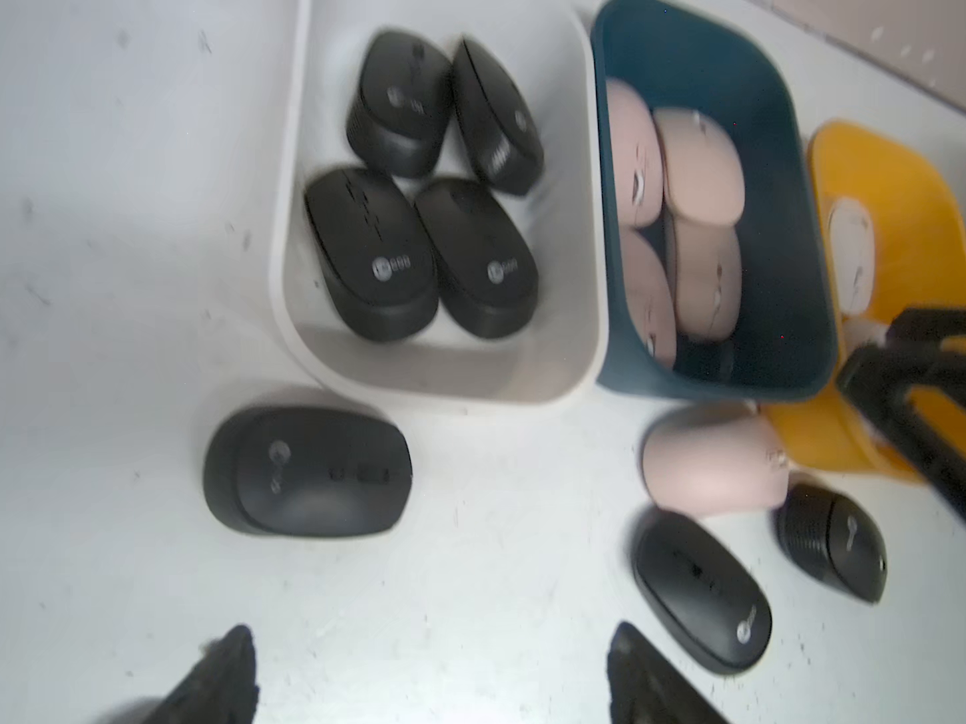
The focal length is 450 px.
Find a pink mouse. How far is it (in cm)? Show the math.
Location: (634, 137)
Opposite edges: (630, 86), (644, 226)
Size in pixels = sqrt((644 - 630)**2 + (226 - 86)**2) = 141 px
True size ~ 9.1 cm
Depth = focal length * true size / size in pixels = 450 * 9.1 / 141 = 29.0 cm
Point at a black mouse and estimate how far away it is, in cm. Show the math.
Location: (309, 472)
Opposite edges: (204, 464), (411, 479)
Size in pixels = sqrt((411 - 204)**2 + (479 - 464)**2) = 208 px
True size ~ 9.7 cm
Depth = focal length * true size / size in pixels = 450 * 9.7 / 208 = 21.0 cm
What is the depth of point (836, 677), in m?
0.311
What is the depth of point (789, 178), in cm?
30.5
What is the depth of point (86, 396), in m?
0.209
